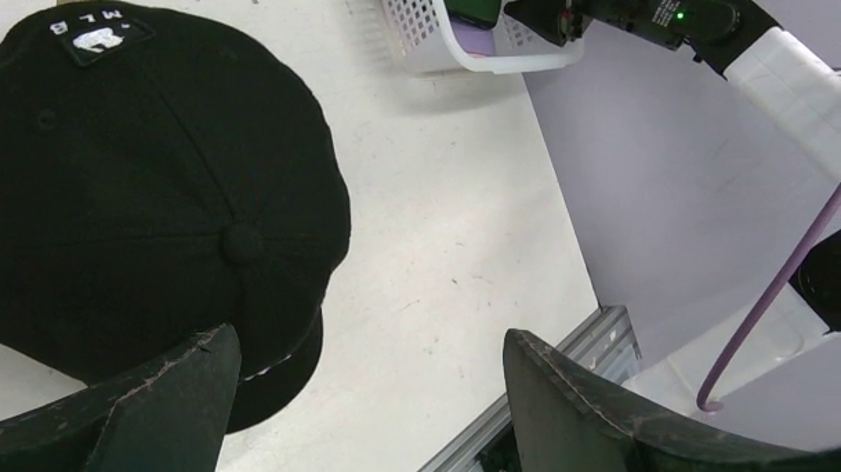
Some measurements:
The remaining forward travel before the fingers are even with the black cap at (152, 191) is 6cm.
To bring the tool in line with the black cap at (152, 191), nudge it left.
